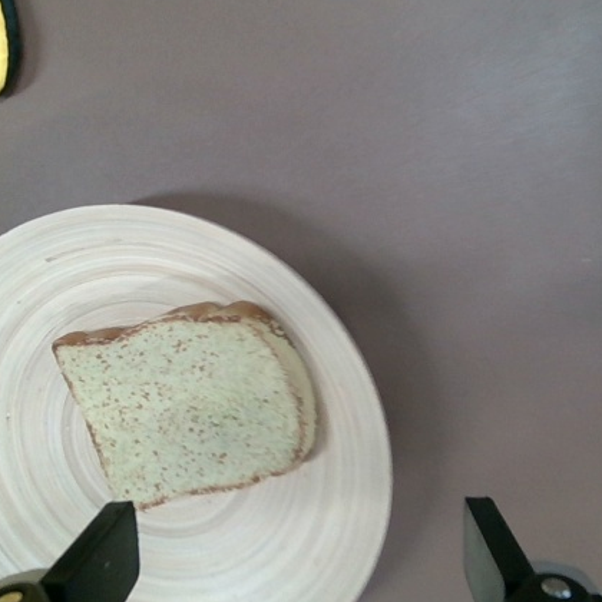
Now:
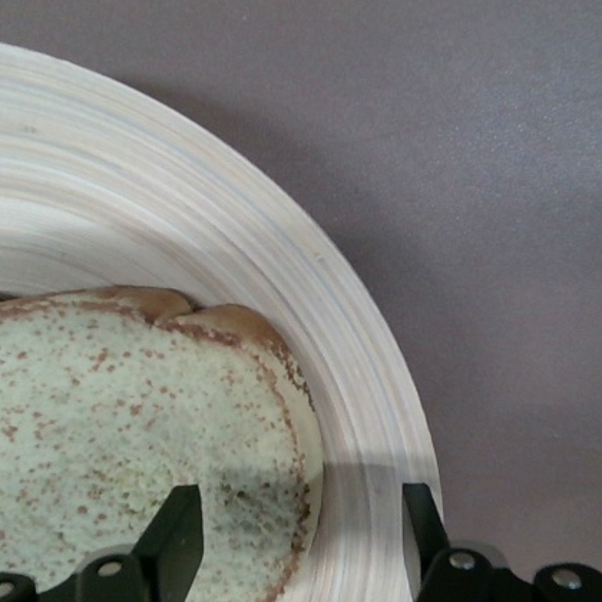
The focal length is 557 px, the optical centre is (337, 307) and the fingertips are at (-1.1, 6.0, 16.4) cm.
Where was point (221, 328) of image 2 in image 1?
[230, 314]
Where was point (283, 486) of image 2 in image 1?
[284, 390]
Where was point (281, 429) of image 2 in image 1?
[273, 359]
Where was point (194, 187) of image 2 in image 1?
[200, 246]
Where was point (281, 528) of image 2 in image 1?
[290, 414]
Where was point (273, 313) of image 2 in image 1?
[258, 300]
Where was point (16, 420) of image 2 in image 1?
[147, 389]
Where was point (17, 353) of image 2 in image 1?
[139, 353]
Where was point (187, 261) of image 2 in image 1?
[209, 285]
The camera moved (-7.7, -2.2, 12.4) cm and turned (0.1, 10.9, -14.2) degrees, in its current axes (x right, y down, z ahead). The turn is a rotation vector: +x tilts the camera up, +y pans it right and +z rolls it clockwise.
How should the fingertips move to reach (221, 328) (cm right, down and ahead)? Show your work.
Same point in image 1: (230, 314)
Lens distortion: small
Corrected for the turn = (230, 314) rotated by (-0.1, -10.9, 14.2) degrees = (117, 274)
Parallax in x = 117 - 221 = -104 px
Pixels from centre = 117 - 337 = -220 px
Depth = (focal length * move right - pixels from centre * move ahead) / parallax = (557 * (-7.7) - (-220) * 12.4) / (-104) = (-4288.9 - (-2728)) / (-104) = -1560.9 / (-104) = 15.0 cm
Right of the camera = (x - centre x) * depth / focal length = (221 - 337) * 15.0 / 557 = -3.1 cm
Down from the camera = (y - centre y) * depth / focal length = (328 - 307) * 15.0 / 557 = 0.6 cm
From the fingertips = (right, down, depth) - fingertips = (-3.1, 0.6, 15.0) - (-1.1, 6.0, 16.4) = (-2.0, -5.4, -1.4) cm
Would the fingertips close on that exact spot? no
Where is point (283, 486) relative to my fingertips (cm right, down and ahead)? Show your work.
Same point in image 1: (284, 390)
Lens distortion: small
Corrected for the turn = (284, 390) rotated by (-0.1, -10.9, 14.2) degrees = (155, 365)
Parallax in x = 155 - 283 = -128 px
Pixels from centre = 155 - 337 = -182 px
Depth = (focal length * move right - pixels from centre * move ahead) / parallax = (557 * (-7.7) - (-182) * 12.4) / (-128) = (-4288.9 - (-2256.8)) / (-128) = -2032.1 / (-128) = 15.9 cm
Right of the camera = (x - centre x) * depth / focal length = (283 - 337) * 15.9 / 557 = -1.5 cm
Down from the camera = (y - centre y) * depth / focal length = (486 - 307) * 15.9 / 557 = 5.1 cm
From the fingertips = (right, down, depth) - fingertips = (-1.5, 5.1, 15.9) - (-1.1, 6.0, 16.4) = (-0.4, -0.9, -0.5) cm
Would the fingertips close on that exact spot? yes
